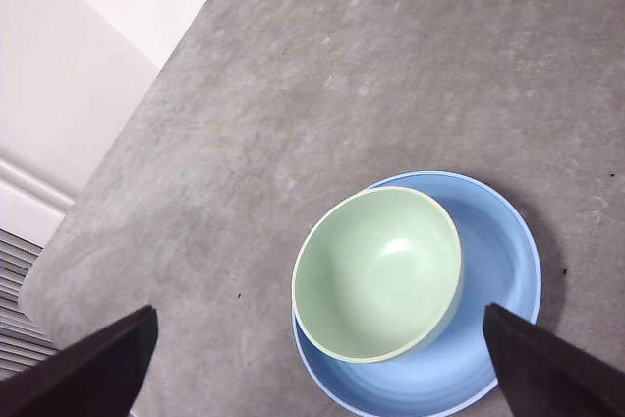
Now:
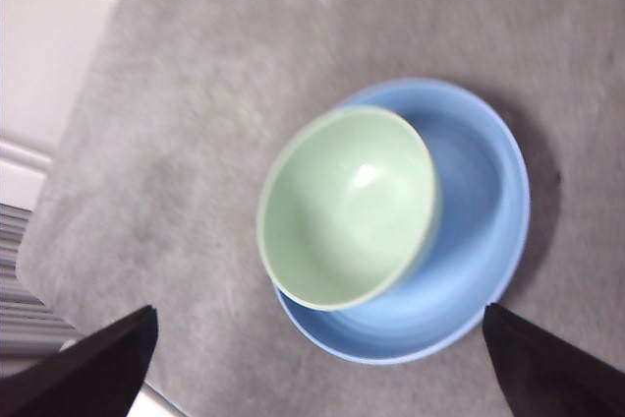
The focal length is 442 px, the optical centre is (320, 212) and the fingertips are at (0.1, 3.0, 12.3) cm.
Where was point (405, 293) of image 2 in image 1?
[419, 362]
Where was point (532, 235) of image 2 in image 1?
[540, 320]
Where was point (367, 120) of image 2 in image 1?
[401, 197]
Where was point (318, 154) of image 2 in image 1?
[353, 222]
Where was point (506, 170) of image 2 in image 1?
[520, 259]
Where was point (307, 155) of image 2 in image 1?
[342, 221]
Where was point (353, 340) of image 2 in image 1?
[364, 399]
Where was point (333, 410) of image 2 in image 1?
out of view
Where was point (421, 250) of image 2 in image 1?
[439, 322]
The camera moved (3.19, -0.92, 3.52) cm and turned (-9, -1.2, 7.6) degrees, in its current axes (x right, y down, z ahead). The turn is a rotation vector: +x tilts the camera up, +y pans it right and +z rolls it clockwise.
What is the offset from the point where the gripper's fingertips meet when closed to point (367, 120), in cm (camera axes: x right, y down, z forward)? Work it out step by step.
Same point in image 1: (401, 197)
Lens distortion: small
Without the rotation = (401, 197) rotated by (9, 1.2, -7.6) degrees = (405, 115)
Parallax in x = 405 - 367 = 38 px
Pixels from centre = 405 - 320 = 85 px
Depth = (focal length × move right - pixels from centre × move ahead) / parallax = (442 × 3.19 - 85 × 3.52) / 38 = (1409.98 - 299.2) / 38 = 1110.78 / 38 = 29.2 cm
Right of the camera = (x - centre x) × depth / focal length = (367 - 320) × 29.2 / 442 = 3.1 cm
Down from the camera = (y - centre y) × depth / focal length = (120 - 212) × 29.2 / 442 = -6.1 cm
Offset = (right, down, depth) - fingertips = (3.1, -6.1, 29.2) - (0.1, 3.0, 12.3) = (3.0, -9.1, 16.9) cm
Between the fingers? no
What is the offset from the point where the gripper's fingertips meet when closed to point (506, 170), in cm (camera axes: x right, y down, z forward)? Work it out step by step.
Same point in image 1: (520, 259)
Lens distortion: small
Without the rotation = (520, 259) rotated by (9, 1.2, -7.6) degrees = (531, 162)
Parallax in x = 531 - 506 = 25 px
Pixels from centre = 531 - 320 = 211 px
Depth = (focal length × move right - pixels from centre × move ahead) / parallax = (442 × 3.19 - 211 × 3.52) / 25 = (1409.98 - 742.72) / 25 = 667.26 / 25 = 26.7 cm
Right of the camera = (x - centre x) × depth / focal length = (506 - 320) × 26.7 / 442 = 11.2 cm
Down from the camera = (y - centre y) × depth / focal length = (170 - 212) × 26.7 / 442 = -2.5 cm
Offset = (right, down, depth) - fingertips = (11.2, -2.5, 26.7) - (0.1, 3.0, 12.3) = (11.1, -5.5, 14.4) cm
Between the fingers? no
